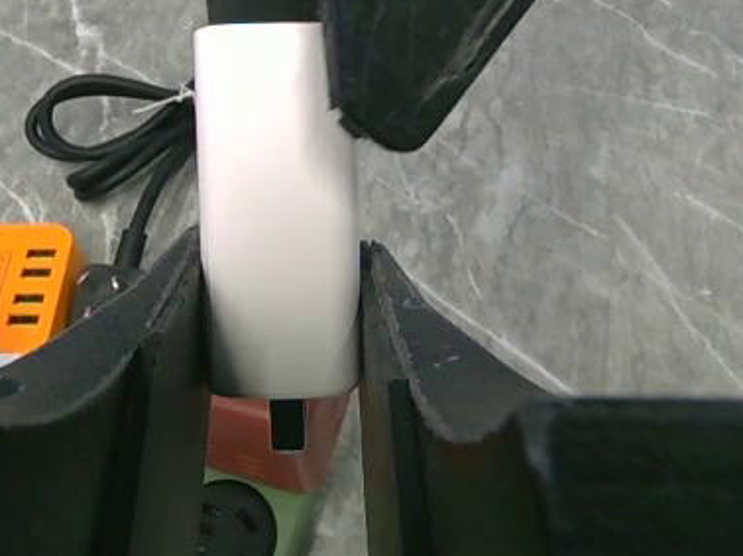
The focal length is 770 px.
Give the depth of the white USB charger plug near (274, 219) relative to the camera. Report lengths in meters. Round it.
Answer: Around 0.12 m.
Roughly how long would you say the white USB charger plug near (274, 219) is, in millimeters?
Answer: It's 58 mm long.
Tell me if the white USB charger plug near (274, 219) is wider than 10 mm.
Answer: yes
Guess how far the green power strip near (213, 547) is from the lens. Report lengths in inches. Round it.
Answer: Somewhere near 10 in.
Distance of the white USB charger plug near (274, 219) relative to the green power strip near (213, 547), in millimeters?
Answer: Approximately 182 mm.
